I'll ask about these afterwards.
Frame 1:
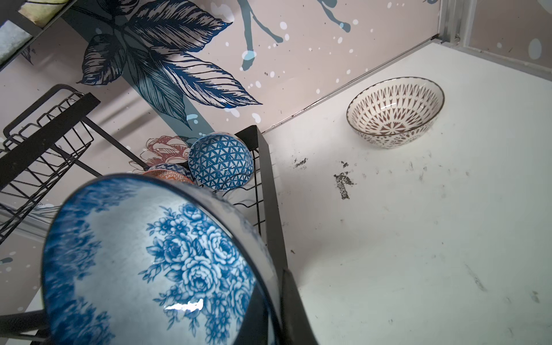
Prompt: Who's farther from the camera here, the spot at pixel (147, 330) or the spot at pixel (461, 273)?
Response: The spot at pixel (461, 273) sits farther back.

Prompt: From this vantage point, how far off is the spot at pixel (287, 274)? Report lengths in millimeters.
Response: The camera is 87 mm from the spot at pixel (287, 274).

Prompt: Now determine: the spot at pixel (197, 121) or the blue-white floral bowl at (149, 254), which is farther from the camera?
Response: the spot at pixel (197, 121)

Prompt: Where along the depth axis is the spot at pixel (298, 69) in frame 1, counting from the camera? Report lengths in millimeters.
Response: 444 mm or so.

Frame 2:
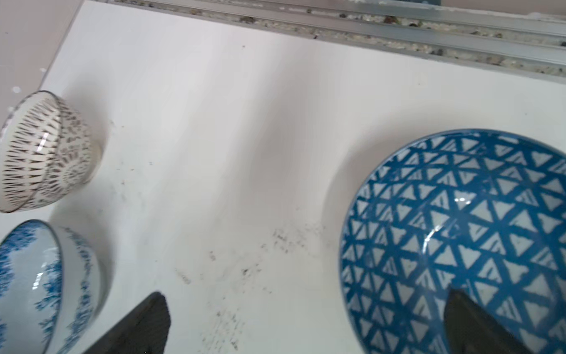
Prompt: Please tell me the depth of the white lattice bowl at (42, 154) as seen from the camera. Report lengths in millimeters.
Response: The white lattice bowl at (42, 154) sits about 340 mm away.

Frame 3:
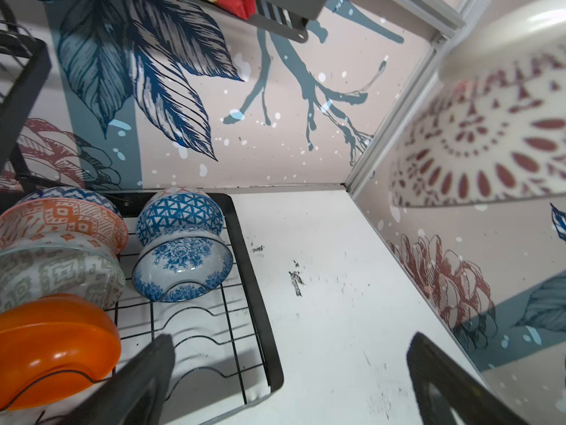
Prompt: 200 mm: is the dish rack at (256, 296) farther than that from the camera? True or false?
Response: True

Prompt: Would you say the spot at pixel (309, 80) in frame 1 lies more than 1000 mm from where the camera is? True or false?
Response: False

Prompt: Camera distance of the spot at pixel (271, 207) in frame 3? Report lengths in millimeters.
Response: Roughly 548 mm.

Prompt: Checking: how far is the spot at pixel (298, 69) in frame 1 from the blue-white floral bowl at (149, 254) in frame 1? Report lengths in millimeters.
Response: Close to 437 mm.

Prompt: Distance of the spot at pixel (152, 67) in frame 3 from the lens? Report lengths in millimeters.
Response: Roughly 362 mm from the viewpoint.

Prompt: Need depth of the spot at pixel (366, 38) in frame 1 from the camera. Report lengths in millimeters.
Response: The spot at pixel (366, 38) in frame 1 sits about 419 mm away.

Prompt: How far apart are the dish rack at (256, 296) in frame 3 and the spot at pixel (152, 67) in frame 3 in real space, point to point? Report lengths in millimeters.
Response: ~352 mm

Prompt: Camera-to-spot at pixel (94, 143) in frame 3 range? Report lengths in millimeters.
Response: Around 398 mm.

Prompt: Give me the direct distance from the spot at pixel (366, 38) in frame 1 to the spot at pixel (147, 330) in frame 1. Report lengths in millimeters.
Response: Approximately 540 mm.

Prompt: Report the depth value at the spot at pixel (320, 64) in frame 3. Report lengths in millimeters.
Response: About 458 mm from the camera.

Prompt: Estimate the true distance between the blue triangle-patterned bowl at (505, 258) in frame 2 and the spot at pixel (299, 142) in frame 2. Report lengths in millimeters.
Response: Somewhere around 148 mm.

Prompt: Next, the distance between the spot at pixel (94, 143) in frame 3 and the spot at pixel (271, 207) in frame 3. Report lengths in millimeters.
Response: I get 335 mm.

